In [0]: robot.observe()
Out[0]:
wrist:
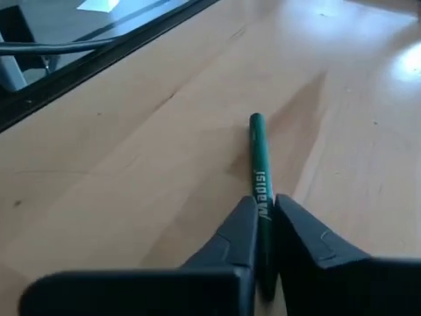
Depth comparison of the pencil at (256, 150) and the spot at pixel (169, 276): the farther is the pencil at (256, 150).
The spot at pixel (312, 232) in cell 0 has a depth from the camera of 70 mm.
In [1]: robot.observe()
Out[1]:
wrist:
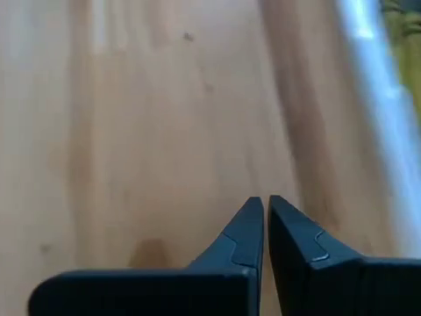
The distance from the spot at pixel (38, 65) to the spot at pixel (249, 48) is 110 mm.
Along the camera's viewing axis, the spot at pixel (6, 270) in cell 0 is 72 mm out.
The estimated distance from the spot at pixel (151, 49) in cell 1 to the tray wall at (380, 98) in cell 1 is 111 mm.
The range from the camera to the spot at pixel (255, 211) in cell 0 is 79 mm.
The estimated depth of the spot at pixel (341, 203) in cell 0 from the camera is 83 mm.
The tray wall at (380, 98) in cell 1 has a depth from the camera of 117 mm.
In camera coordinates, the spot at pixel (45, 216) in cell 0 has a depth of 81 mm.
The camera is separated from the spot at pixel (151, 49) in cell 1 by 147 mm.
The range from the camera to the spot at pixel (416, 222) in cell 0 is 77 mm.
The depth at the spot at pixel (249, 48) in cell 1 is 138 mm.
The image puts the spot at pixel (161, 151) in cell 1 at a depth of 132 mm.
